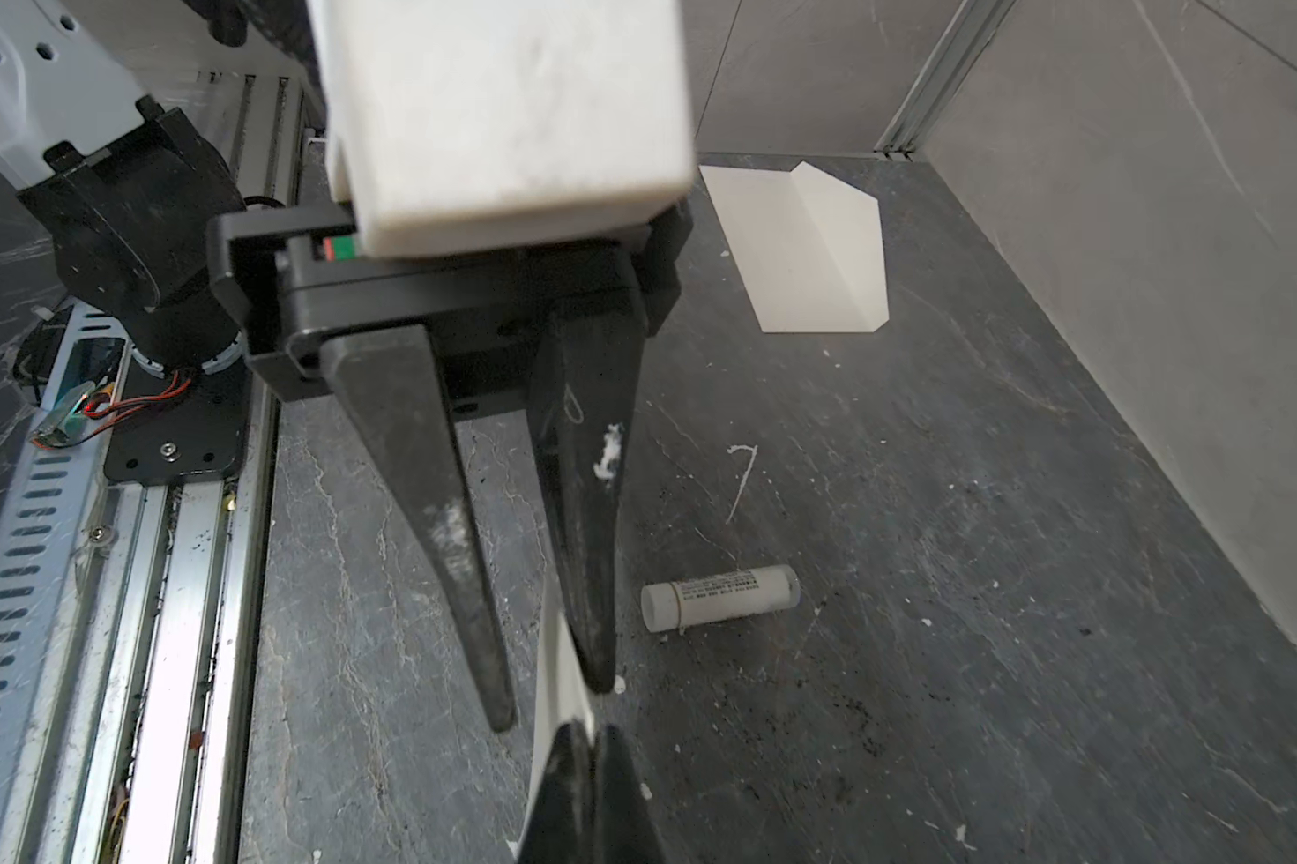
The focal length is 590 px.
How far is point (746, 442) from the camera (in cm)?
44.9
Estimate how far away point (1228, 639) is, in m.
0.432
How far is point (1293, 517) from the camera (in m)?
0.457
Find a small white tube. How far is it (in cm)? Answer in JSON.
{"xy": [719, 599], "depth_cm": 35.3}
